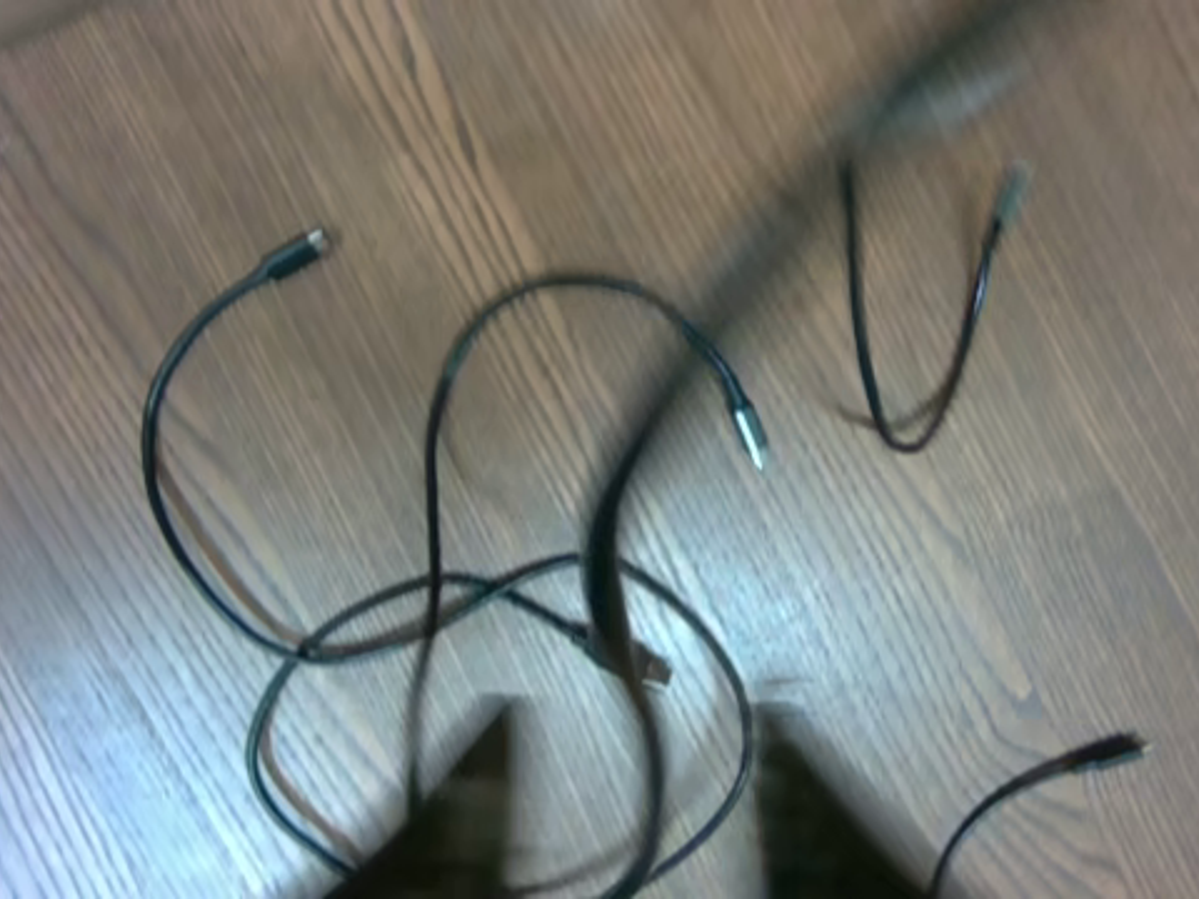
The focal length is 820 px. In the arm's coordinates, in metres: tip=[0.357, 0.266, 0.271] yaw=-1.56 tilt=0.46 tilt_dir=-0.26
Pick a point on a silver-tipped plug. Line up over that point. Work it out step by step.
Silver-tipped plug: at (745, 413)
Spot straight below the gripper: (560, 516)
Offset right in the picture ≈ 0.086 m
Offset up in the picture ≈ 0.048 m
Picture right, in the arm's axes = (cos(yaw), sin(yaw)) = (cos(-1.56), sin(-1.56)) = (0.011, -1.000)
Picture up, in the arm's axes = (-sin(yaw), cos(yaw)) = (1.000, 0.011)
Move = offset right × picture right + offset up × picture up = 0.086 × (0.011, -1.000) + 0.048 × (1.000, 0.011) = (0.049, -0.085) m
Goal = tip + move = (0.357, 0.266) + (0.049, -0.085) = (0.406, 0.181) m
Distance to move = √(0.049² + (-0.085)²) = 0.098 m
Already lined up (within 0.02 m)? 0.098 ≥ 0.02, so no
